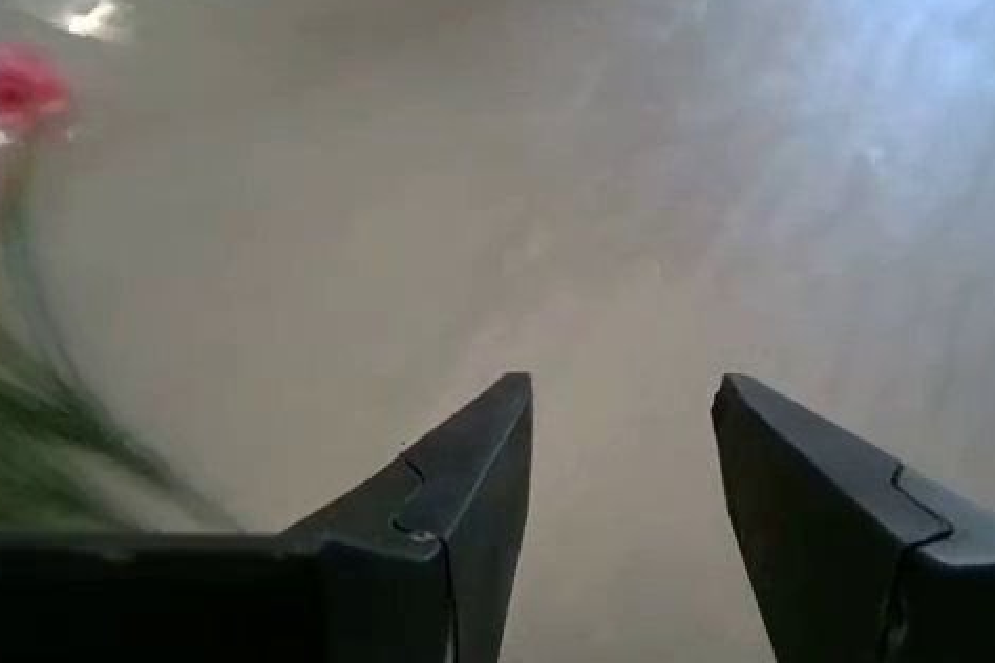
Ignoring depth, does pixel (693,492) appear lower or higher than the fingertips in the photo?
Lower.

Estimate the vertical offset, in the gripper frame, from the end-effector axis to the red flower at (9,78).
Up: 1.7 inches.

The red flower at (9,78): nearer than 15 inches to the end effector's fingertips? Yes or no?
Yes.

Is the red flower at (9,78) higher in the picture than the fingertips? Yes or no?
Yes.

